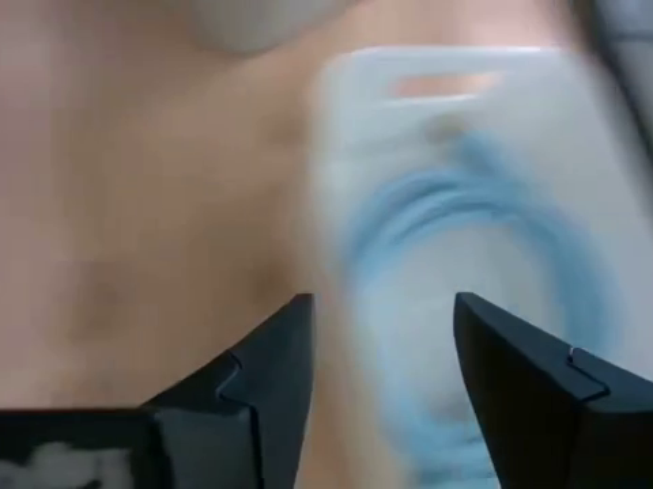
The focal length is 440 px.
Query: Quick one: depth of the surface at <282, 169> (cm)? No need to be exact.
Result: 22 cm
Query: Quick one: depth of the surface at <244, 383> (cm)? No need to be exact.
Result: 6 cm
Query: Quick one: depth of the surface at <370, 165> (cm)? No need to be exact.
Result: 23 cm
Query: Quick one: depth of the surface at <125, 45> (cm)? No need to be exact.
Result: 21 cm
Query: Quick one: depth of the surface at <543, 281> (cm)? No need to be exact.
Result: 24 cm
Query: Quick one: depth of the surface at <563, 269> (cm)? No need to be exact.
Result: 23 cm
